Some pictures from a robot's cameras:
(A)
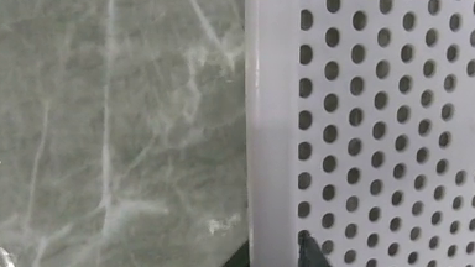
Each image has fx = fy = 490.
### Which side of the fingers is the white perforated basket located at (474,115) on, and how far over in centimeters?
8.1 cm to the right

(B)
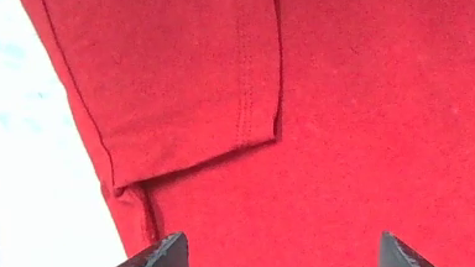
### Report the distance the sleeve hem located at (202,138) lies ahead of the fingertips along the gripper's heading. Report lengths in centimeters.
12.4 cm

